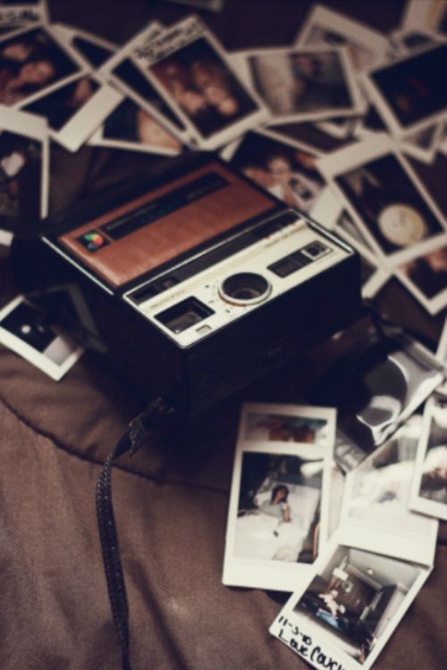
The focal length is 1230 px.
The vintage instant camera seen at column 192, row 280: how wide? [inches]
5.4 inches

